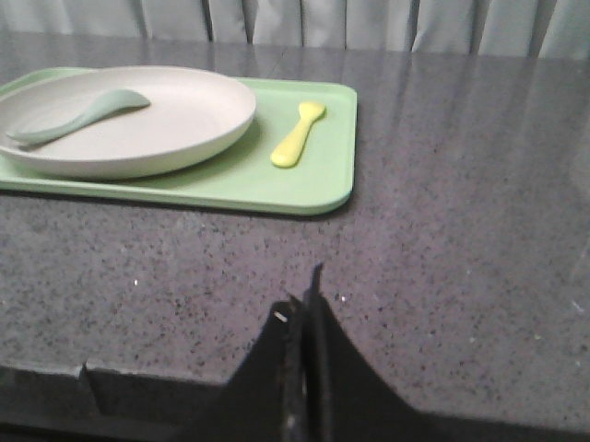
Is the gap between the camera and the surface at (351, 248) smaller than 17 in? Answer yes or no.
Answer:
Yes
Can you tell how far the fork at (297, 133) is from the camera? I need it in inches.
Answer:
~16.3 in
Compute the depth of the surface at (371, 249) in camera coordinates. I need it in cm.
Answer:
~28.5 cm
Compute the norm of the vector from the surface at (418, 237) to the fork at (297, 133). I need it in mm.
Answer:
~167 mm
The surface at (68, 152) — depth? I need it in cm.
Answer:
~37.8 cm
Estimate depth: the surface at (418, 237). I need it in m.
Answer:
~0.296 m
